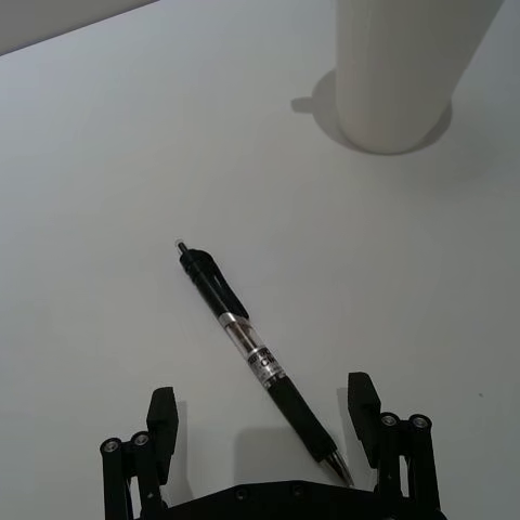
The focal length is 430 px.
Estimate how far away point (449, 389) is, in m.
0.217
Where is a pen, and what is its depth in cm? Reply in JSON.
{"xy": [245, 339], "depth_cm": 22.6}
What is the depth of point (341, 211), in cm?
26.1
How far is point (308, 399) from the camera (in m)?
0.217
